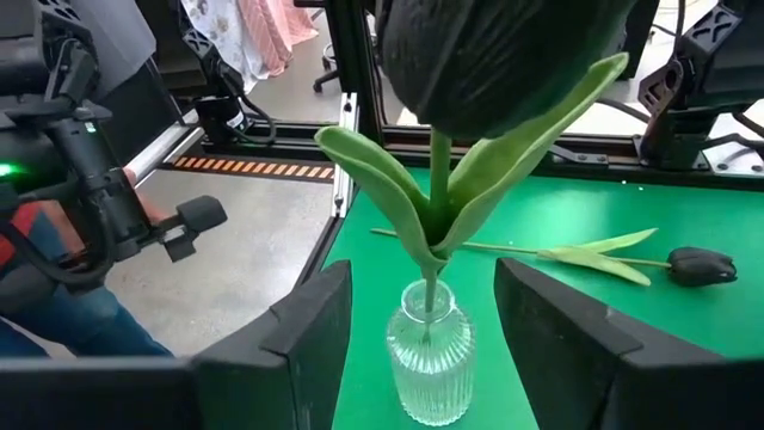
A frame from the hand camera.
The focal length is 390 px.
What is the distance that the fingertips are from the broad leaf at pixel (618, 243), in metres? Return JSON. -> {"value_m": 0.346}
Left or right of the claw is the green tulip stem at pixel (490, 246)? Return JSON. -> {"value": "right"}
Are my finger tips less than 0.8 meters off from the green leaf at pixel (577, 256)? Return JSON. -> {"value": true}
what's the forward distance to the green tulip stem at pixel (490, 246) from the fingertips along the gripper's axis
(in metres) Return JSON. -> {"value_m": 0.270}
